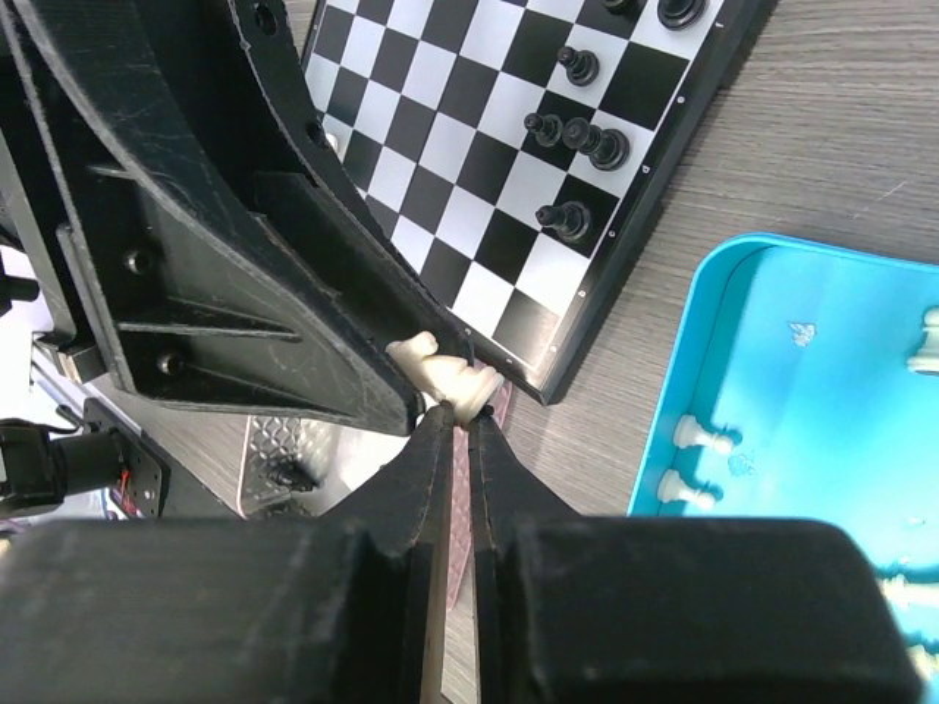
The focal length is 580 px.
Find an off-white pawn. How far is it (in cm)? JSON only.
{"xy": [445, 377], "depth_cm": 14.3}
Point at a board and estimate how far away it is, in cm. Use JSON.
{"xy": [426, 87], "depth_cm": 33.1}
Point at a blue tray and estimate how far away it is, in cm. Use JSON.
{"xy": [800, 333], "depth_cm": 23.8}
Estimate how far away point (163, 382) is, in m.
0.157
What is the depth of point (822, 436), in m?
0.236
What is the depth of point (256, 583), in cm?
3.1
